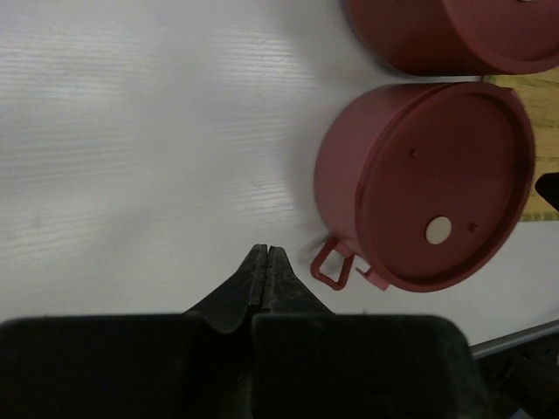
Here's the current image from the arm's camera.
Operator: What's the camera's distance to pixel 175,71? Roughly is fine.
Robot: approx. 8 inches
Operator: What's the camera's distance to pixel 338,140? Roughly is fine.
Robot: approx. 9 inches
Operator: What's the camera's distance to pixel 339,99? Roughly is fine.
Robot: approx. 10 inches
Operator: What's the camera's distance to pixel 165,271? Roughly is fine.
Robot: approx. 10 inches
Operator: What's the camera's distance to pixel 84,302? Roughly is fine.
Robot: approx. 9 inches
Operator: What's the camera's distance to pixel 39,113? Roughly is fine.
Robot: approx. 8 inches
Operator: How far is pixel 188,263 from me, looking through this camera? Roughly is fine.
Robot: approx. 10 inches
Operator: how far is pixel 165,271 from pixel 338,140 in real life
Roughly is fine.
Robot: approx. 6 inches
